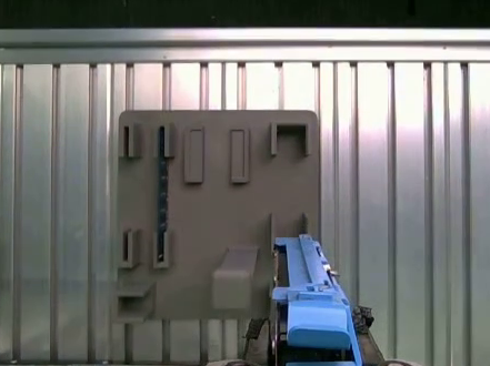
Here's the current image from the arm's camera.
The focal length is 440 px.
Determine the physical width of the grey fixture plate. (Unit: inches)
8.3 inches

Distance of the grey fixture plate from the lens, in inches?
17.8 inches

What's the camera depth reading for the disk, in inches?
5.2 inches

